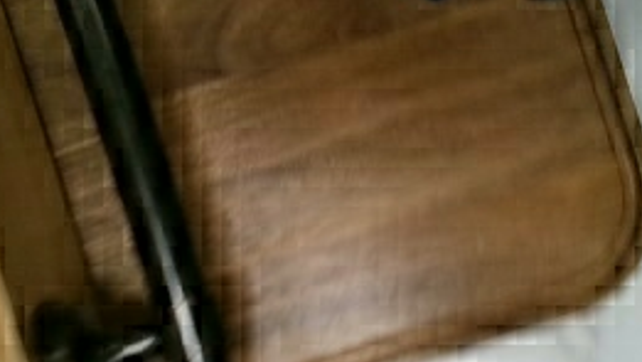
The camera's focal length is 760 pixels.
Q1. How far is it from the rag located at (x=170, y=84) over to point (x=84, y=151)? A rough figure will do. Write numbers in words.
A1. Rag not visible

Q2. Let me know the depth of point (x=202, y=195). A rough figure will do. Write numbers in words.
A2. Thirty-five centimetres

Q3. Give the pixel coordinates of a dark brown tray.
A3. (x=399, y=188)

